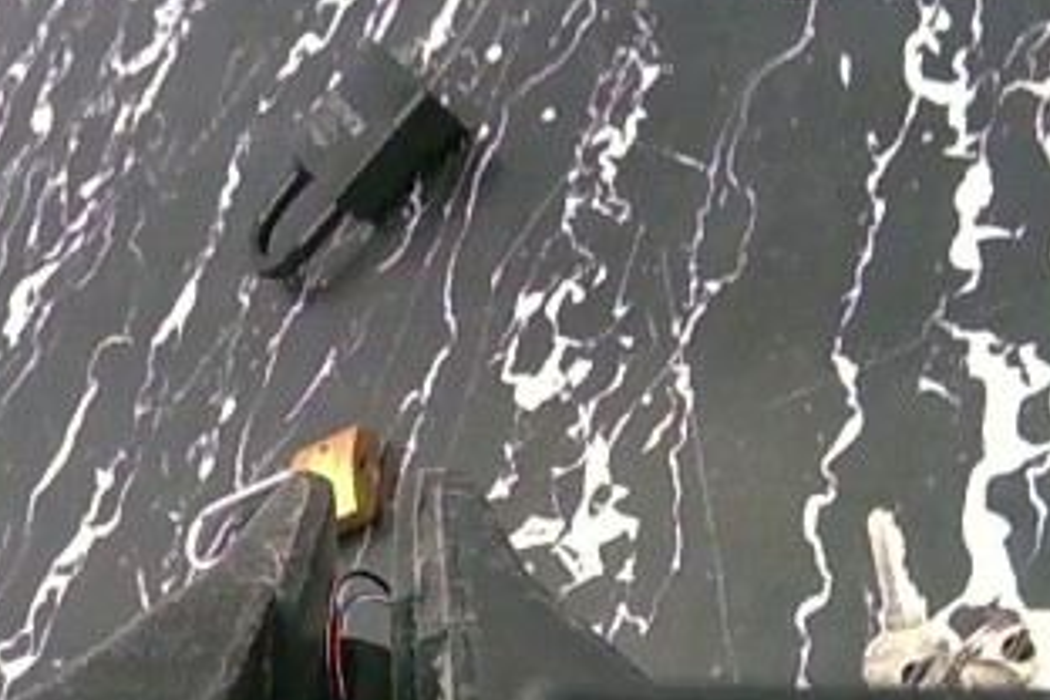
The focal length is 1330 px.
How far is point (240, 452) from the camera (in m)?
0.44
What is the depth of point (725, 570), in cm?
29.9
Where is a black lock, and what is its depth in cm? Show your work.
Location: (381, 129)
Edges: (305, 142), (381, 218)
Span in the image = √((381 − 305)² + (218 − 142)²) = 107 px
Physical span ≈ 3.8 cm
Distance = focal length × physical span ÷ span in the image = 1330 × 3.8 ÷ 107 = 47.2 cm
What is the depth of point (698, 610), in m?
0.30
